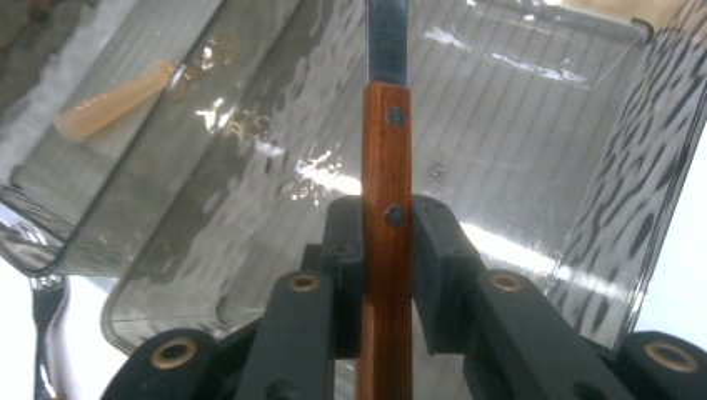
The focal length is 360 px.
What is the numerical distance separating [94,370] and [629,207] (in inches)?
10.84

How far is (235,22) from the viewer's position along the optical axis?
16.7 cm

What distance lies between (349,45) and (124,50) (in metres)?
0.171

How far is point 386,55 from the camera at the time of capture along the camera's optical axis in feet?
0.347

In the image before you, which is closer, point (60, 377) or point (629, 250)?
point (629, 250)

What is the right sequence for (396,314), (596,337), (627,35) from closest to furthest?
(396,314), (596,337), (627,35)

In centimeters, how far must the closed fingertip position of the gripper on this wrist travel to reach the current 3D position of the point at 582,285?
9.2

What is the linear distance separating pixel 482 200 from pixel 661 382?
0.147 metres

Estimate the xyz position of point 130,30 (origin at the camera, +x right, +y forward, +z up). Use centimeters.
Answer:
(-16.4, 26.6, 12.5)

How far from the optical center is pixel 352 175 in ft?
0.684

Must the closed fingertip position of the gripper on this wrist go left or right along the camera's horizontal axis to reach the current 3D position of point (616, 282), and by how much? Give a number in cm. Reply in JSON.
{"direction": "right", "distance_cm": 7.9}

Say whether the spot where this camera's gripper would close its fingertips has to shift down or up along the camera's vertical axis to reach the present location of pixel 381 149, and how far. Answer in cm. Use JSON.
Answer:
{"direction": "up", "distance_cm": 1.9}

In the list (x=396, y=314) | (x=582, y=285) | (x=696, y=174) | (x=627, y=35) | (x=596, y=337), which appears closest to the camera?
(x=396, y=314)

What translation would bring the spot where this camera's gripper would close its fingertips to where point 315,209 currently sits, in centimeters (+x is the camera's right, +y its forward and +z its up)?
(-3.0, 9.4, 0.1)

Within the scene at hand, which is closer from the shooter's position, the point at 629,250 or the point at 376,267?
the point at 376,267

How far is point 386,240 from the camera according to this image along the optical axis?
0.088 metres

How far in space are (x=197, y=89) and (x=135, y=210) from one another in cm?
6.1

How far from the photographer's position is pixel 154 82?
0.236m

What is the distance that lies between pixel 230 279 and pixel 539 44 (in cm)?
22.3

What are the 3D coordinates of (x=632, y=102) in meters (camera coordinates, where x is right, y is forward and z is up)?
(0.141, 0.181, 0.049)

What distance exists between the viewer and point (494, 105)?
206 mm

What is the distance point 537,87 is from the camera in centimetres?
20.5

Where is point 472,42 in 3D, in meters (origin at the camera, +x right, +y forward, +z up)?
(0.072, 0.218, 0.095)

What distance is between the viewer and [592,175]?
187 millimetres

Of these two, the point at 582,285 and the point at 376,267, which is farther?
the point at 582,285

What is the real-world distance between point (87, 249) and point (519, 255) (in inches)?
7.73

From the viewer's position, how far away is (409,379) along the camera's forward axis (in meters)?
0.085
